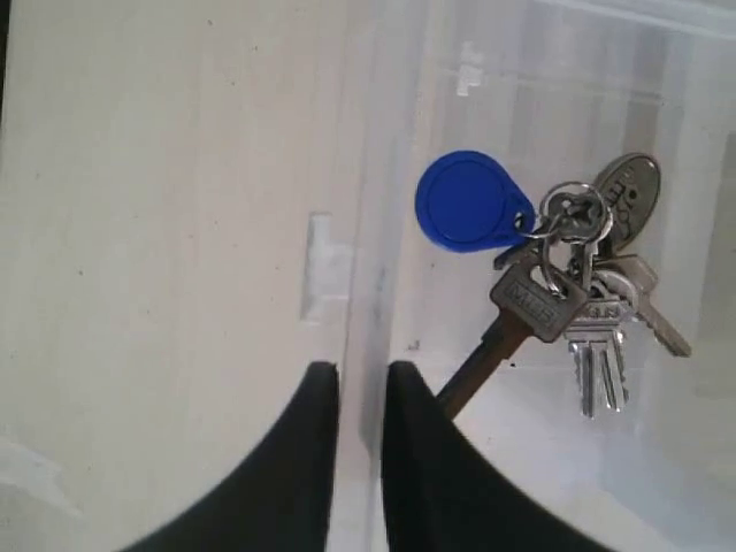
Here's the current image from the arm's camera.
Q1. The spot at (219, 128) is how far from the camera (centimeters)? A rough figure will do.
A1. 30

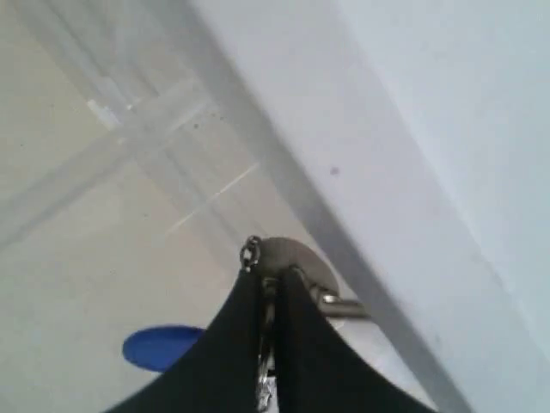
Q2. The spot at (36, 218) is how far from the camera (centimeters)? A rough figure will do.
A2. 26

